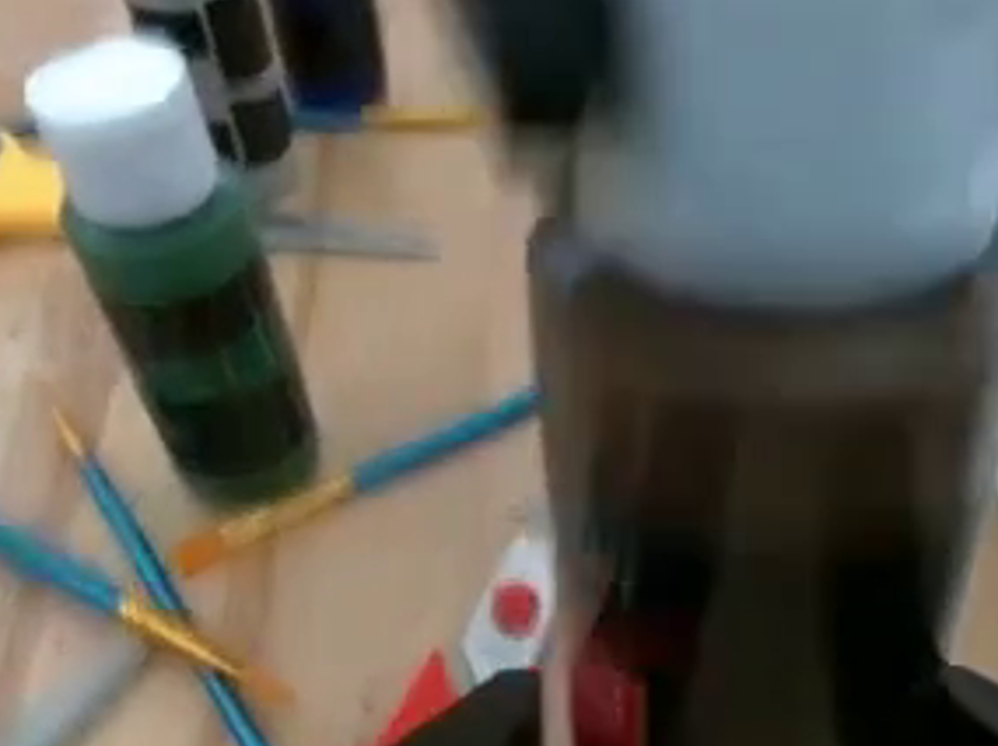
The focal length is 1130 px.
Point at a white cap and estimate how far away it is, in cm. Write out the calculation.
Position in the image: (110, 96)
Opposite edges: (91, 42), (151, 222)
Apparent span = sqrt((151 - 91)^2 + (222 - 42)^2) = 190 px
Real span ≈ 3.0 cm
Distance = focal length * real span / apparent span = 1130 * 3.0 / 190 = 17.8 cm
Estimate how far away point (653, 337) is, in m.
0.07
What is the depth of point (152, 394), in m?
0.23
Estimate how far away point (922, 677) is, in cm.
8.6
